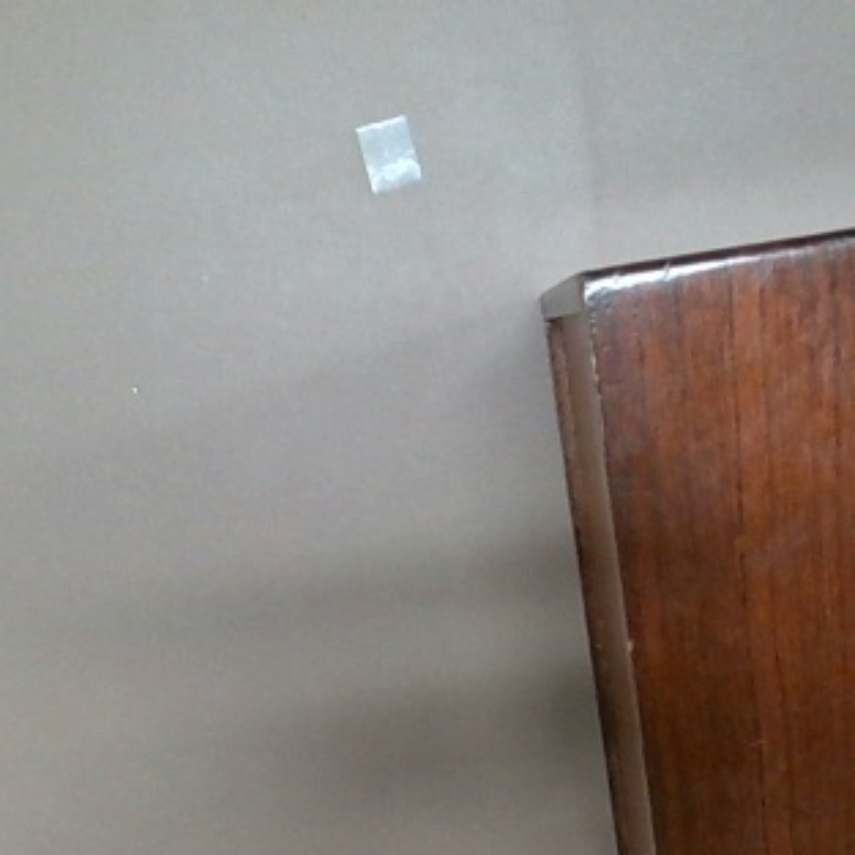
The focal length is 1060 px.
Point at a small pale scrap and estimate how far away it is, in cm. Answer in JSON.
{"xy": [389, 154], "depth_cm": 49.1}
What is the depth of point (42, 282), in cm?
50.5
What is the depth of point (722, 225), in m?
0.50
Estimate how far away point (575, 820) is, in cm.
56.8
